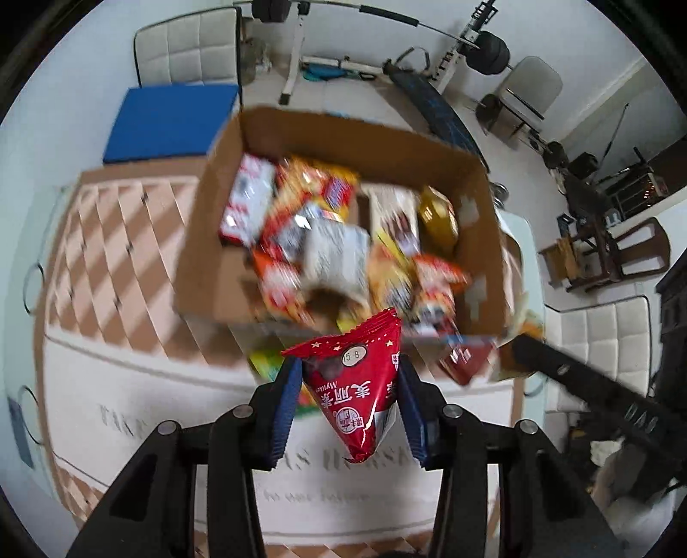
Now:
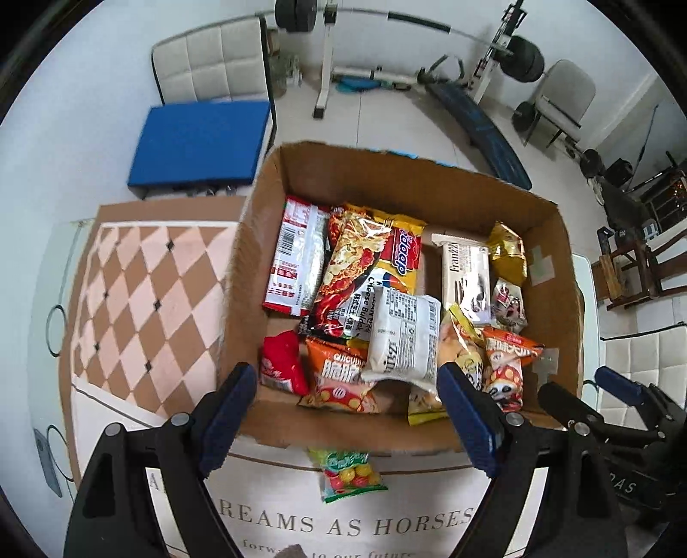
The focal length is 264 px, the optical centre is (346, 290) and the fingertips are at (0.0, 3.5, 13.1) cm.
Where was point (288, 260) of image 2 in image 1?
[242, 201]
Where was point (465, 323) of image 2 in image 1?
[394, 250]
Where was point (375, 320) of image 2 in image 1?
[309, 240]
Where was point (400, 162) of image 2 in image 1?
[337, 123]
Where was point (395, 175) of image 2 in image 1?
[334, 134]
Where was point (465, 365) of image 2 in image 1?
[393, 283]
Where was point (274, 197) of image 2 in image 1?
[233, 150]
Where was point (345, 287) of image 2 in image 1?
[286, 220]
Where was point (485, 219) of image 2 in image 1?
[415, 172]
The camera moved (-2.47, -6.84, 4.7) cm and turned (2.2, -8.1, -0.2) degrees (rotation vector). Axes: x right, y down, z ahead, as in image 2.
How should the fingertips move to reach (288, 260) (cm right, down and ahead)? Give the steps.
Same point in image 1: (242, 201)
Lens distortion: too large to triangulate
Estimated depth: about 26.6 cm
Right of the camera: about -6.0 cm
Down from the camera: about -3.1 cm
Offset = (right, down, depth) - fingertips = (-6.0, -3.1, 26.6) - (0.0, 3.5, 13.1) = (-6.0, -6.6, 13.5) cm
Between the fingers? no
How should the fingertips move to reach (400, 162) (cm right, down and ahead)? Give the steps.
Same point in image 1: (337, 123)
Lens distortion: too large to triangulate
Estimated depth: about 22.3 cm
Right of the camera: about 5.0 cm
Down from the camera: about -12.0 cm
Offset = (right, down, depth) - fingertips = (5.0, -12.0, 22.3) - (0.0, 3.5, 13.1) = (5.0, -15.5, 9.2) cm
Between the fingers? no
